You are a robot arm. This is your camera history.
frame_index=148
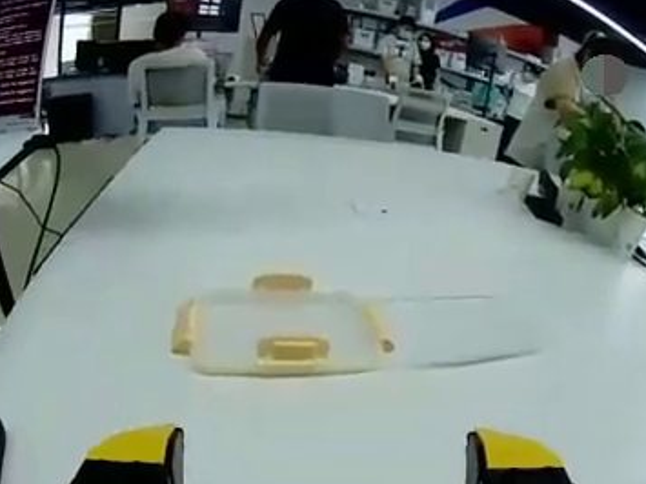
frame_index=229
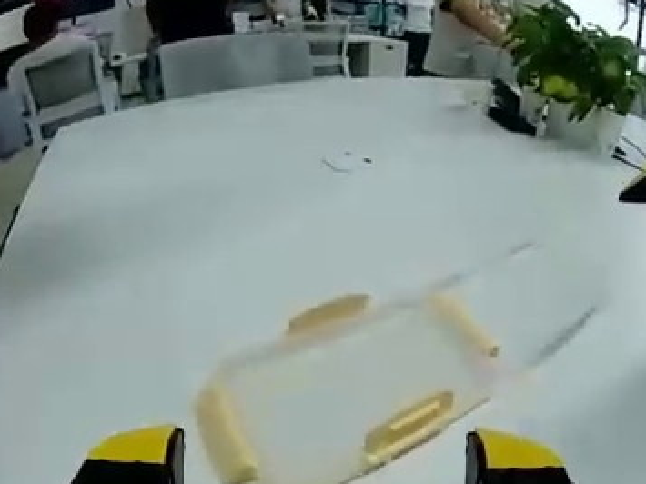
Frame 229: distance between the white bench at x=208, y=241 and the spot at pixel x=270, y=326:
0.133 meters
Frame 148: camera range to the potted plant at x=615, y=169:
0.663 meters
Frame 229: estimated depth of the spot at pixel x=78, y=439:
0.185 meters
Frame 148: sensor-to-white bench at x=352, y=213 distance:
0.642 meters
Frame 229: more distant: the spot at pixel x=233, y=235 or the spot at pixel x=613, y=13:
The spot at pixel x=613, y=13
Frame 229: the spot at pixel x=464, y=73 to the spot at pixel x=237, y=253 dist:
1.659 meters
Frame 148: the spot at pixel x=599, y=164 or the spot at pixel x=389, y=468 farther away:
The spot at pixel x=599, y=164
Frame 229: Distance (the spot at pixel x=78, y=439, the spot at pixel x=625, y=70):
0.995 meters
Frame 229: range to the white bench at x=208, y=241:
0.369 meters
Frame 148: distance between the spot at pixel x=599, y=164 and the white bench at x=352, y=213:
0.598 meters
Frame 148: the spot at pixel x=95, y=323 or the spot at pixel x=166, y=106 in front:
The spot at pixel x=95, y=323
